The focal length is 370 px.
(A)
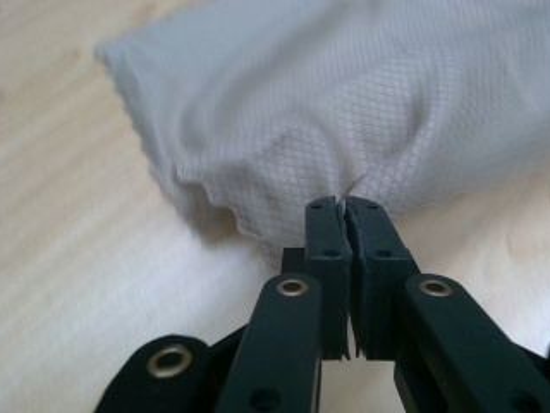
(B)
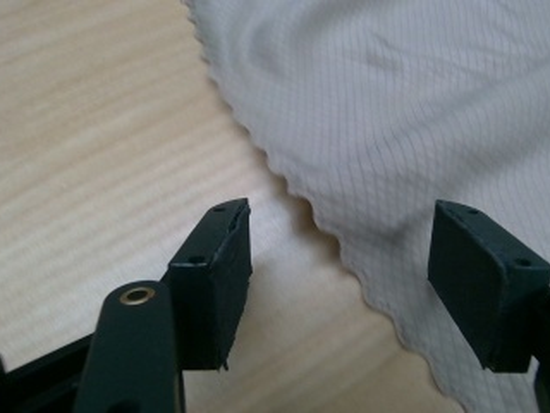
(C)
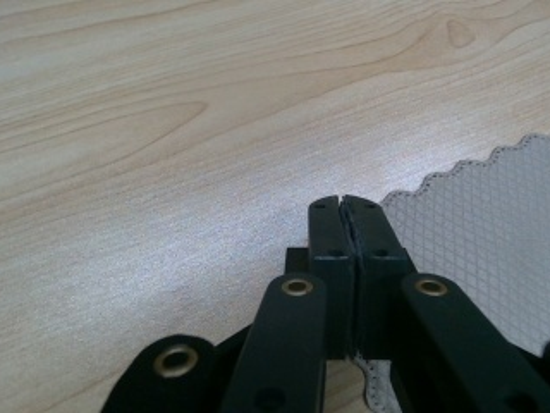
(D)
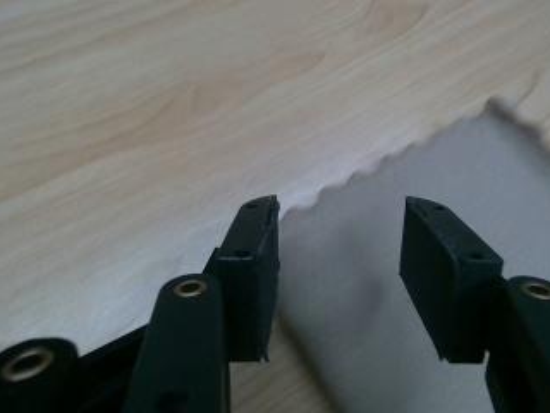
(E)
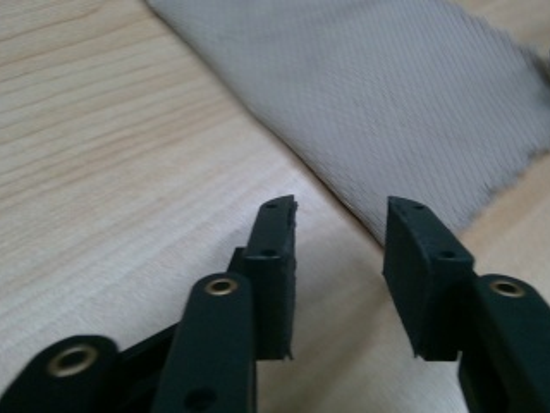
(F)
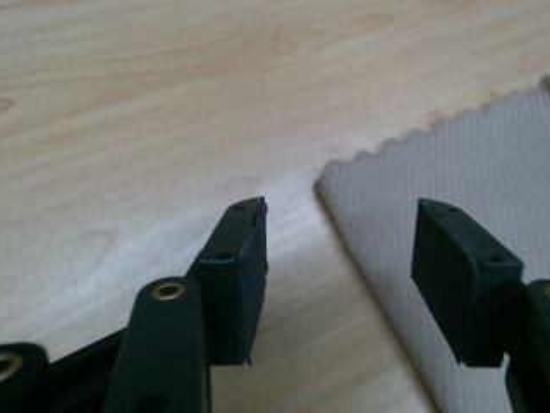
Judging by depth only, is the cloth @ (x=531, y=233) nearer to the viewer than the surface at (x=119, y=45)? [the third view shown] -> yes
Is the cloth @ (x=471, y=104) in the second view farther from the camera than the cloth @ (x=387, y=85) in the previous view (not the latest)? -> no
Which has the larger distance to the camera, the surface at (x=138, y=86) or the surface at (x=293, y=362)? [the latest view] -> the surface at (x=138, y=86)
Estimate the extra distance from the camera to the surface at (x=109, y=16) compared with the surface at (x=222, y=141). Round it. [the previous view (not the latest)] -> roughly 3 centimeters
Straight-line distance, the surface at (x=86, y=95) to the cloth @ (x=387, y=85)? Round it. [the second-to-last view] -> roughly 12 centimeters
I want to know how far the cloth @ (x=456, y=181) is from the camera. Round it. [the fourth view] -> roughly 14 centimeters
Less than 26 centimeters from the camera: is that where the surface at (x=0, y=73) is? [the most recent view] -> yes
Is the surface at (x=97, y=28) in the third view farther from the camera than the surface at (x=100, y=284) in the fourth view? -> yes
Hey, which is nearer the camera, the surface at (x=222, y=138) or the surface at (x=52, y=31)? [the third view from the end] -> the surface at (x=222, y=138)
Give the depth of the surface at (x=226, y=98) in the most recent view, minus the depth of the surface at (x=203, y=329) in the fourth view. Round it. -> 9 centimeters
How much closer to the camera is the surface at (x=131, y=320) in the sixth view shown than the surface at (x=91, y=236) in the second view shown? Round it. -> 6 centimeters
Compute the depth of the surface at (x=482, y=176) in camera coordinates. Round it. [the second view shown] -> roughly 11 centimeters
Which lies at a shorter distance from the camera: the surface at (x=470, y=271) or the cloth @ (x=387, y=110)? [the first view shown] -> the surface at (x=470, y=271)
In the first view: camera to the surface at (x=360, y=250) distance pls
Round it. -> roughly 8 centimeters
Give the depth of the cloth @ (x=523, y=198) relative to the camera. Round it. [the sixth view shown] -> roughly 14 centimeters
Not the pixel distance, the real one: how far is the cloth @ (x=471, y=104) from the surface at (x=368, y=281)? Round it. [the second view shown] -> roughly 7 centimeters
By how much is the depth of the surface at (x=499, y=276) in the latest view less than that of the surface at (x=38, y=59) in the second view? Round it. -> 10 centimeters
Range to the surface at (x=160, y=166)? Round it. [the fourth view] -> roughly 14 centimeters
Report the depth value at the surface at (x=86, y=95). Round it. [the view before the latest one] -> roughly 14 centimeters
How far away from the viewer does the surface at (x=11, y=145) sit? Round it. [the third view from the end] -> roughly 15 centimeters
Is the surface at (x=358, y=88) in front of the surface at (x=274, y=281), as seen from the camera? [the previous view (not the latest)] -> no
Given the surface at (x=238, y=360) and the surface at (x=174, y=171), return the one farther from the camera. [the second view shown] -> the surface at (x=174, y=171)
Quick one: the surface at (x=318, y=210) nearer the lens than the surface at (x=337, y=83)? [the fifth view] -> yes
